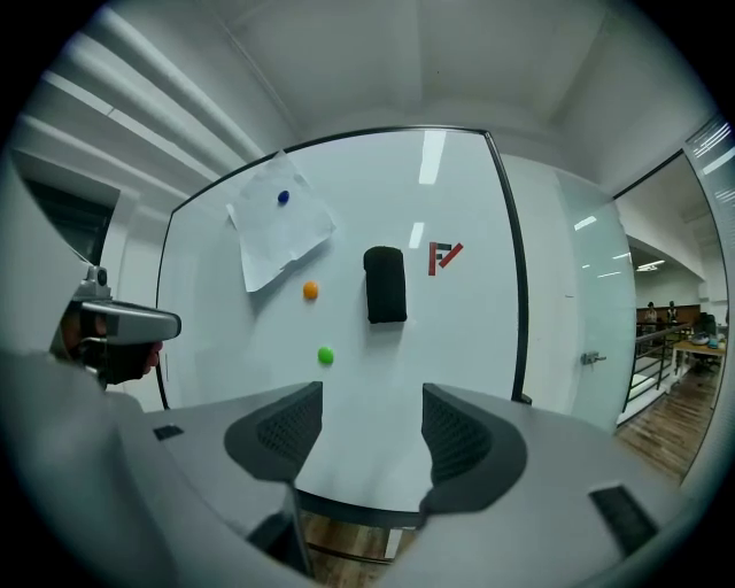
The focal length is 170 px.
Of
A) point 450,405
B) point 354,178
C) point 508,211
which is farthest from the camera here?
point 354,178

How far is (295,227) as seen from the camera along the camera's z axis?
1.040ft

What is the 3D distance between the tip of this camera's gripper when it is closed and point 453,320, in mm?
207

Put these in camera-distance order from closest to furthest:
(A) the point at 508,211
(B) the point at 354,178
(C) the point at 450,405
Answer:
(C) the point at 450,405, (A) the point at 508,211, (B) the point at 354,178

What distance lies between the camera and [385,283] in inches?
9.63

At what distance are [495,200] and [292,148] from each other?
49.4 centimetres

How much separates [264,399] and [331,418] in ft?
0.899

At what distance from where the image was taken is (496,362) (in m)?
0.239

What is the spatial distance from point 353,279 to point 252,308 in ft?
0.768

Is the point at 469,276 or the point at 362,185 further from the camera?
the point at 362,185

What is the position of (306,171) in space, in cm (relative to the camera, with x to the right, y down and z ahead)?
(-14.6, -28.7, 33.5)

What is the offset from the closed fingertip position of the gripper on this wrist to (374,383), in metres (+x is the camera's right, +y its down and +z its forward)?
(0.016, 0.092, 0.167)

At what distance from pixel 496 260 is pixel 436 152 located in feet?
0.821

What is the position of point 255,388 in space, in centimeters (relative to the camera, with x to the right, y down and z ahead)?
(-25.3, 20.5, 31.8)

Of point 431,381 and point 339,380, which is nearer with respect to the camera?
point 431,381

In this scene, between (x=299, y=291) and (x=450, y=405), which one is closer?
(x=450, y=405)

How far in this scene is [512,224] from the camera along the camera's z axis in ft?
0.812

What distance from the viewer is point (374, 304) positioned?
0.248 metres

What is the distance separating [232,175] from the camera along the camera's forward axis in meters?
0.393

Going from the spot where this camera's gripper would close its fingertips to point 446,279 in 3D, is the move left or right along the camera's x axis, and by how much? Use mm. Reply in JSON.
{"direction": "right", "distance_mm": 130}

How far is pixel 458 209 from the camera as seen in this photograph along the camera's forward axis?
0.882 ft

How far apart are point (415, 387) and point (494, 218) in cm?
32.4

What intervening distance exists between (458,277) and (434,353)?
0.128 metres

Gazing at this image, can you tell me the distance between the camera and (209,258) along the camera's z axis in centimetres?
37.6

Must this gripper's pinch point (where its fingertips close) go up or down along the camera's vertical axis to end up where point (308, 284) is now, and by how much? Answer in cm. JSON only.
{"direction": "up", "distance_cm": 7.5}

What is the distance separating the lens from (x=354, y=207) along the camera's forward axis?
0.998ft

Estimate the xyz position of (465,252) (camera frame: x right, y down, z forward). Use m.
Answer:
(0.160, -0.074, 0.262)
